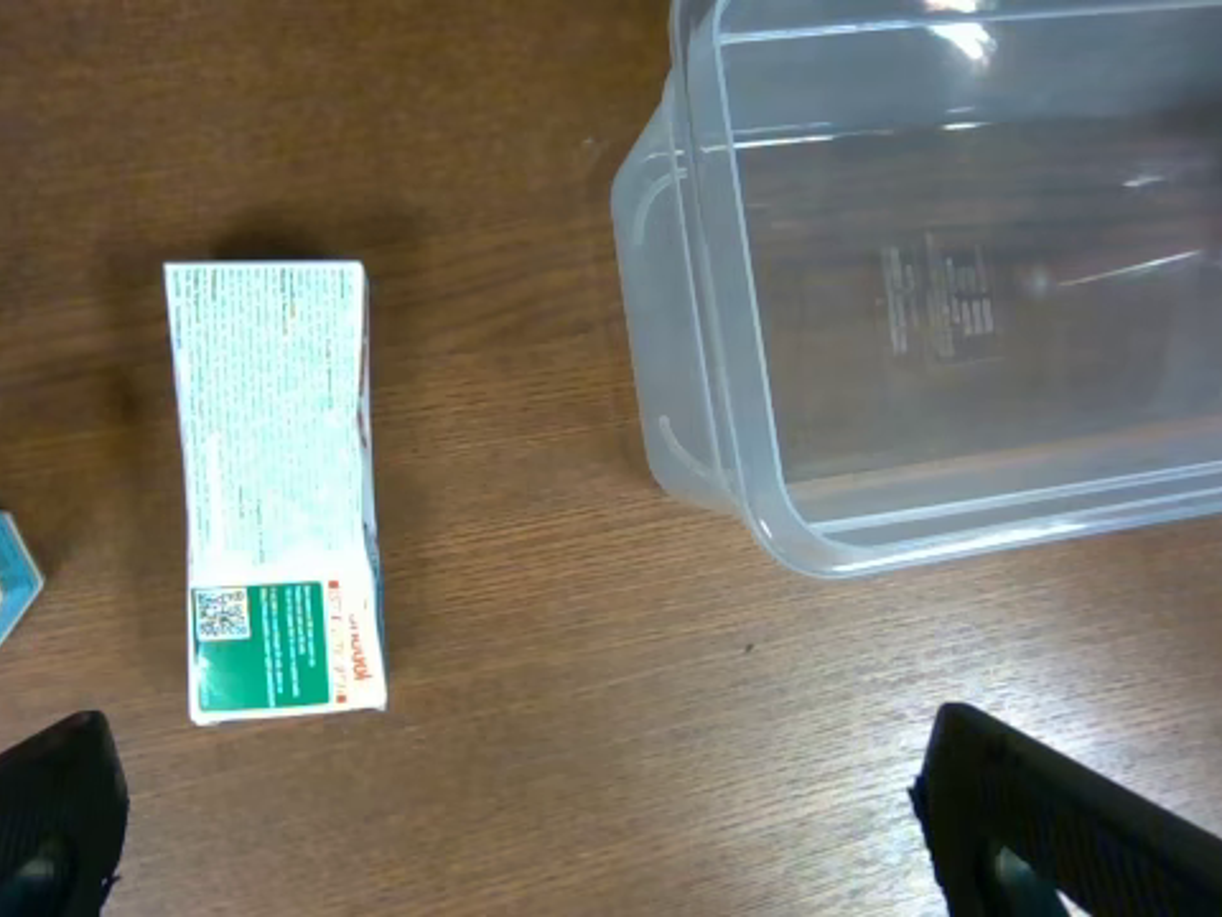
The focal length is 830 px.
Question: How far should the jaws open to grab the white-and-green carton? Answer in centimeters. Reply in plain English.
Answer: About 4.6cm.

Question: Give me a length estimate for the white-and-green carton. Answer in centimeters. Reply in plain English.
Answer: Looks like 11.7cm.

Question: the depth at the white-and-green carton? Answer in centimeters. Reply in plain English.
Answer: Depth: 21.4cm.

